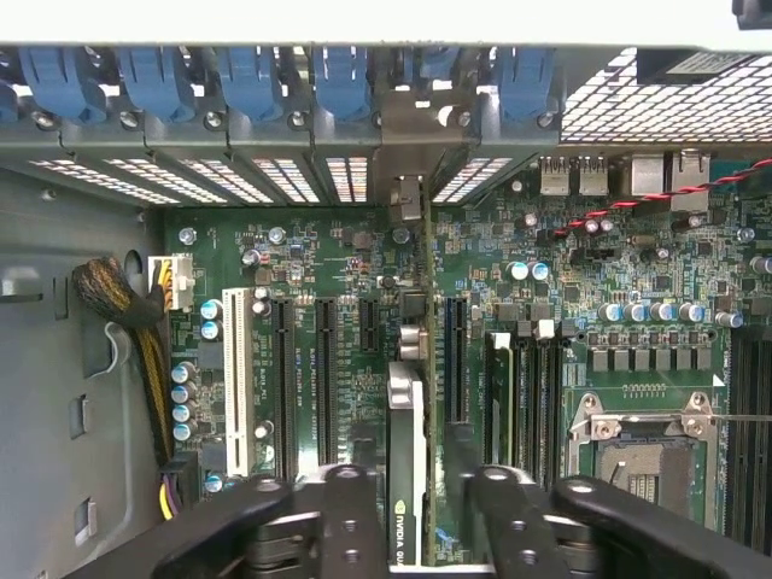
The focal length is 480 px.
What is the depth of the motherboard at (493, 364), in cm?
23.3
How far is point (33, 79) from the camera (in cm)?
10.0
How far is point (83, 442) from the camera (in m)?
0.17
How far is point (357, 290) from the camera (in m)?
0.23
